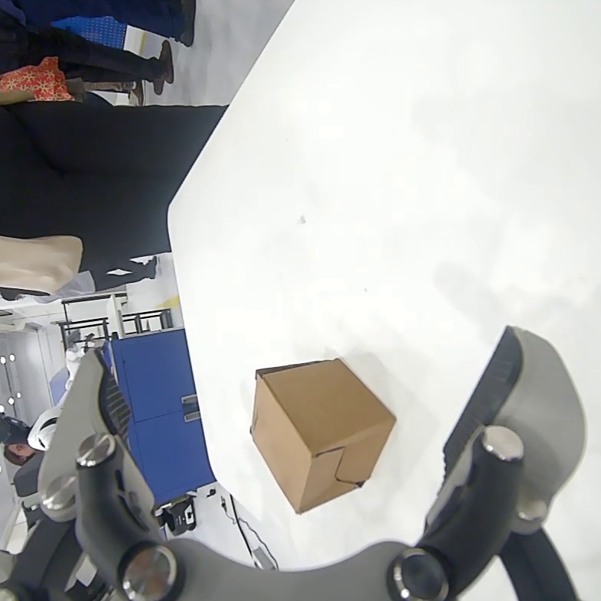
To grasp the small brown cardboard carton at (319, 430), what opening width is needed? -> ~10.4 cm.
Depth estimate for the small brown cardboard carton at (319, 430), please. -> ~26.1 cm.
